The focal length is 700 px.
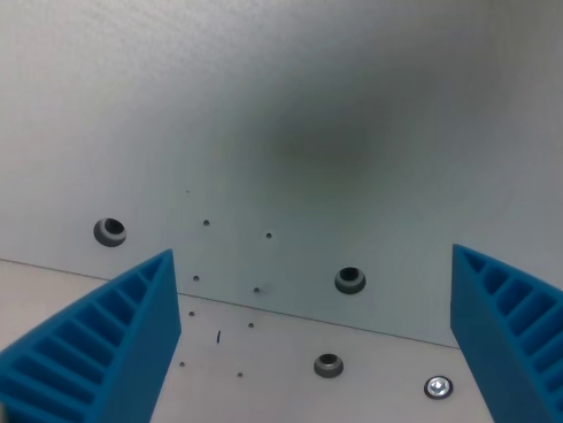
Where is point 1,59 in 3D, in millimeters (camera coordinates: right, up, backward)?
(-142, 77, -364)

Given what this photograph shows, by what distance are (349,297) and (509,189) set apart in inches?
4.33

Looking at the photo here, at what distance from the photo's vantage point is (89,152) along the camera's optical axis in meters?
0.382

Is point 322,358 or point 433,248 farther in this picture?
point 322,358

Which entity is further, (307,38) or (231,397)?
(231,397)

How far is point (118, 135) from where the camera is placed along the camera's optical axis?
1.239ft

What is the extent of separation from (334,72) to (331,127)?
2.9cm

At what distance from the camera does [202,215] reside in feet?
1.292

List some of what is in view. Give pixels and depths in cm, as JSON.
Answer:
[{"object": "bare grey metal table", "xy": [303, 82], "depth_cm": 36.4}]

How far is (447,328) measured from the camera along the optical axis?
1.364 feet

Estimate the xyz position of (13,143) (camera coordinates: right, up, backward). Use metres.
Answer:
(-0.143, 0.036, -0.381)

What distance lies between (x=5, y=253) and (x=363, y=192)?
0.207 m

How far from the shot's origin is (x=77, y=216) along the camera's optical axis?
0.396m

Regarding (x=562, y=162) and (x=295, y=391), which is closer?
(x=562, y=162)

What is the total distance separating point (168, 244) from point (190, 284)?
0.028 meters

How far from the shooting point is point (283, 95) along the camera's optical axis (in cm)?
36.7

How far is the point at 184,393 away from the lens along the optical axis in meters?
0.437

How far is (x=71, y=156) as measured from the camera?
38.3 centimetres
